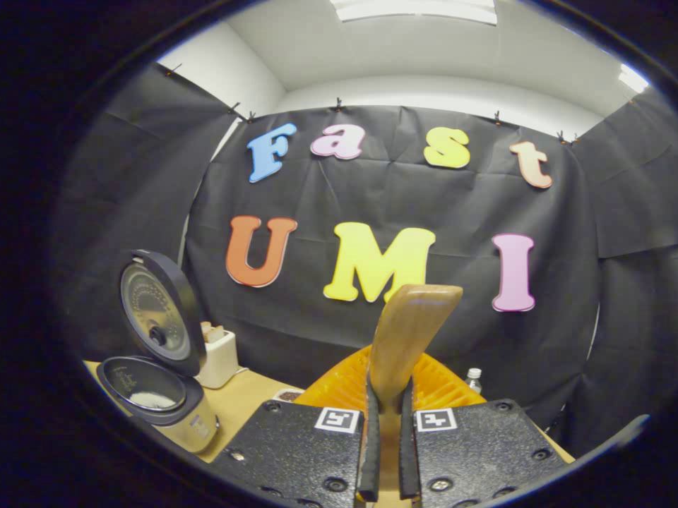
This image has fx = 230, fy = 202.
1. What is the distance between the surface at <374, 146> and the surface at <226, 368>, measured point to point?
111.6 centimeters.
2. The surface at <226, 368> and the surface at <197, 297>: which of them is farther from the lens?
The surface at <197, 297>.
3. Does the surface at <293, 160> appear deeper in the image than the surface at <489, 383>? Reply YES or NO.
YES.
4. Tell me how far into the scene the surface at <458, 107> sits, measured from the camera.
99.9 centimeters.
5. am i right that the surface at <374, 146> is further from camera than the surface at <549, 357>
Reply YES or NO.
YES.
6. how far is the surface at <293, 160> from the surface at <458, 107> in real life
109.9 centimeters.
